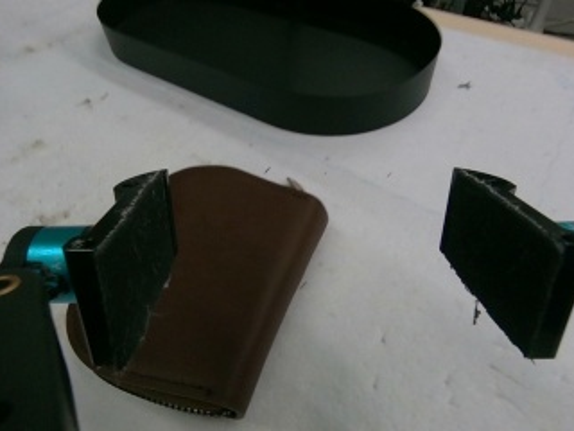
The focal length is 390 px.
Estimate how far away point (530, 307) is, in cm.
8.2
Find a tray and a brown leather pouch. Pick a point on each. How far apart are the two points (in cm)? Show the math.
Tray: at (318, 65), depth ≈ 30.2 cm
Brown leather pouch: at (250, 221), depth ≈ 17.4 cm
Gap in the image plane ≈ 12.8 cm
Depth gap = 30.2 − 17.4 = 12.8 cm
Distance = √(gap in the image plane² + depth gap²) = √(12.8² + 12.8²) = 18.1 cm
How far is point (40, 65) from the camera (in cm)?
33.3
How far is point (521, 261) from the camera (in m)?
0.084
